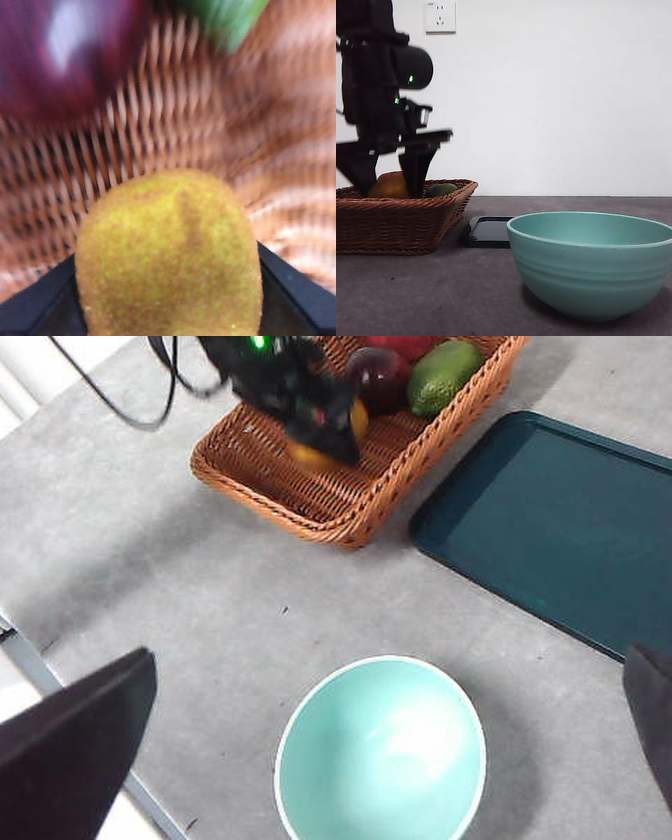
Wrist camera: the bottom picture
**Question:** Which horizontal and vertical shift centers the end effector on the bowl at (379, 756)? I need it in mm. A rough figure will do. Reply in plain English.
**Answer:** Shift 7 millimeters to the left and 218 millimeters down.

**Question:** Need depth of the dark red-purple fruit at (379, 373) from the camera. I need it in mm. A rough figure will do. Reply in plain English.
**Answer:** Estimated at 544 millimeters.

**Question:** Suppose you drive the end effector forward by 160 millimeters. Would you still come up short of the bowl at (379, 756)? (yes/no)
**Answer:** Yes

